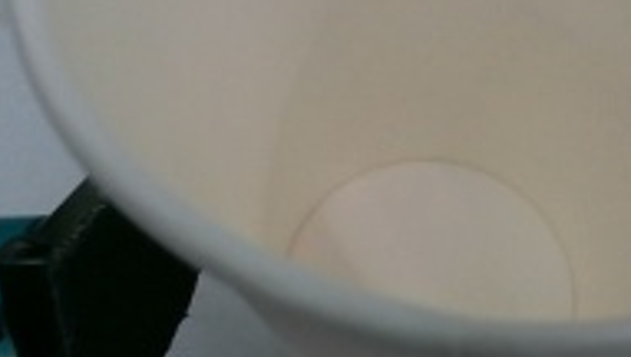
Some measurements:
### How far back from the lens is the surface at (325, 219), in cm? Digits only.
13.0

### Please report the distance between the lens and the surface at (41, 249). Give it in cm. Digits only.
7.1

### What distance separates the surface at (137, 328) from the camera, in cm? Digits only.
8.5

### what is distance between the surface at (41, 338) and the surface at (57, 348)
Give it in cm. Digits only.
0.2

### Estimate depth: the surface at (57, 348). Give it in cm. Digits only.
7.2

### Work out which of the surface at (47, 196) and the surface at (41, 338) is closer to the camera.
surface at (41, 338)

